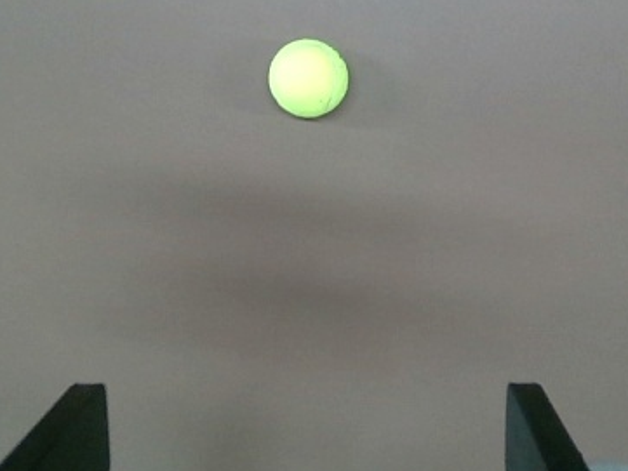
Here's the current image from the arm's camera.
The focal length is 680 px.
Query: Determine whether the tennis ball is narrower than 1.4 in.
Result: no
